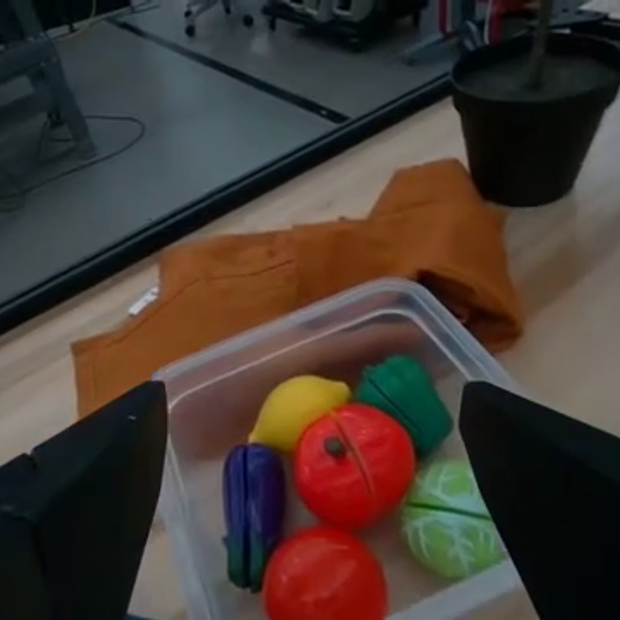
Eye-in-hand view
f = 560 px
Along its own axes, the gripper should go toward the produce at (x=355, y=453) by 31 mm to the right and 92 mm down.
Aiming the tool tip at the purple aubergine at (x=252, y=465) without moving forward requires 18 mm to the left and 116 mm down.
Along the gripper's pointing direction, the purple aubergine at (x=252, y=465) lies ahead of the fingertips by 148 mm.
